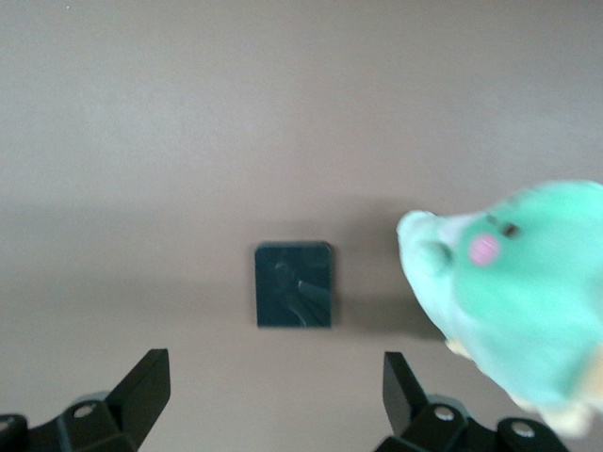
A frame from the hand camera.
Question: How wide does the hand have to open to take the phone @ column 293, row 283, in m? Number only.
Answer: 0.075

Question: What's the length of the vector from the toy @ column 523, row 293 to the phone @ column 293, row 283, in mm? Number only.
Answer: 207

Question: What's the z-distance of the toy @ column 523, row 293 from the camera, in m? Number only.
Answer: 0.179

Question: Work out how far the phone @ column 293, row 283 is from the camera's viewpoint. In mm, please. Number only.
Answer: 348

